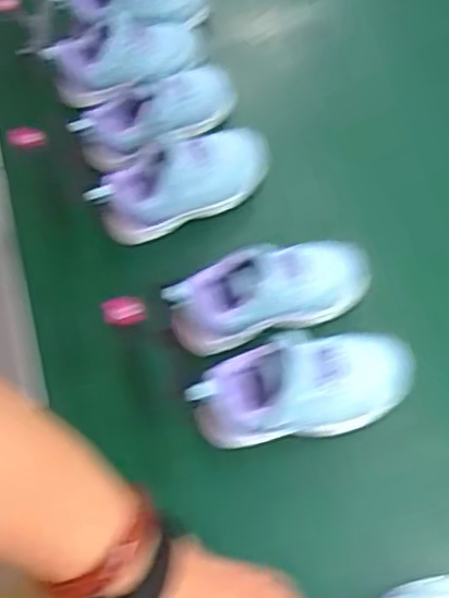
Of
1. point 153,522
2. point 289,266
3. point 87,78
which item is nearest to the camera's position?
point 153,522

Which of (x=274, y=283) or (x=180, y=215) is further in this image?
(x=180, y=215)

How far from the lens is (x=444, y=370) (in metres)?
0.824

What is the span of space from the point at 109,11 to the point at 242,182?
25.0 cm

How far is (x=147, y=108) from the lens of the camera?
0.633 m

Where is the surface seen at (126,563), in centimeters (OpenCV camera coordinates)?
(-5.0, 13.6, 35.8)

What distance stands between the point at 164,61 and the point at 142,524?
47.8cm

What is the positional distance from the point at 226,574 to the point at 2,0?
0.593m

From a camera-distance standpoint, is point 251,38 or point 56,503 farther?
point 251,38

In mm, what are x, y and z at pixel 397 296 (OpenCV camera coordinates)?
(212, -3, 840)

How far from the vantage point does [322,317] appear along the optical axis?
578 millimetres

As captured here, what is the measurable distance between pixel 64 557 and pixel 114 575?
1.09 inches

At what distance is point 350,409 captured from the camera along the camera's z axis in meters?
0.517

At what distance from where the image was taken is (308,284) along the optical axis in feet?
1.803

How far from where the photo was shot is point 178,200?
60.3 cm

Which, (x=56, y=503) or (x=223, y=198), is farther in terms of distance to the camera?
(x=223, y=198)

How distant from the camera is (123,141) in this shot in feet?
2.107

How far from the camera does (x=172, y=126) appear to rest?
0.652 m

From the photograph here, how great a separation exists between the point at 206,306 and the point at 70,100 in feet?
1.070

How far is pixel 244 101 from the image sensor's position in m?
0.761

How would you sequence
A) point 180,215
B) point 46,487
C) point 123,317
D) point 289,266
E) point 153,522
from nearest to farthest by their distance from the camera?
point 46,487, point 153,522, point 123,317, point 289,266, point 180,215

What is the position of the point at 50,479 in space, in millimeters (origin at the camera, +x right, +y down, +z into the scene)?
(-84, 87, 333)

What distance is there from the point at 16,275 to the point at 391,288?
441mm
